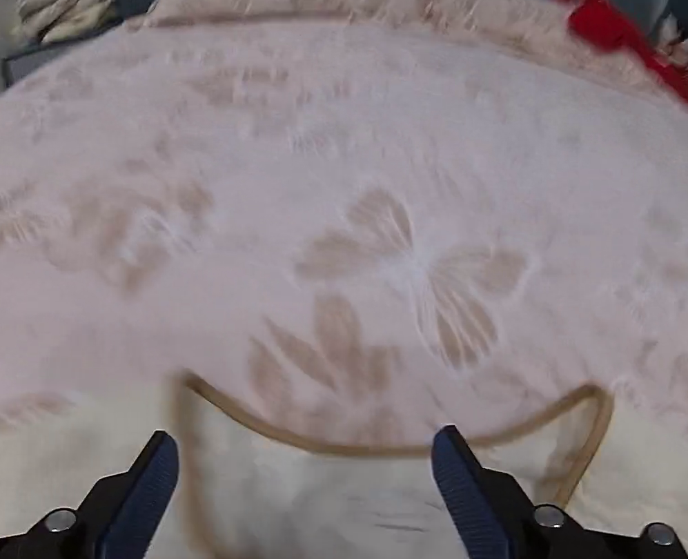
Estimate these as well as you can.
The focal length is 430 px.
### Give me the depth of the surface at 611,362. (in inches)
8.1

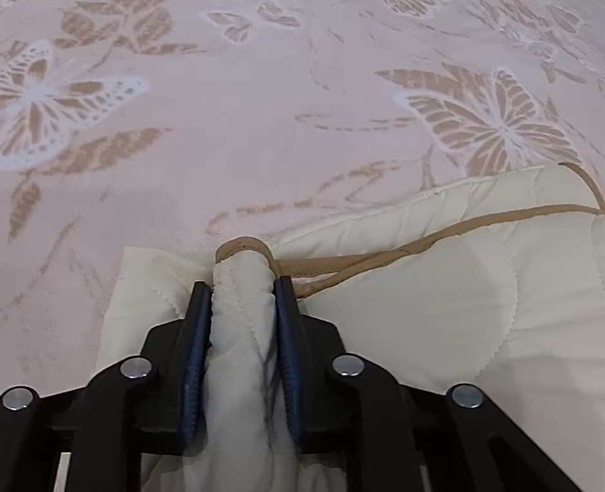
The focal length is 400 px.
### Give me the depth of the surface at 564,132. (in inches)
9.0

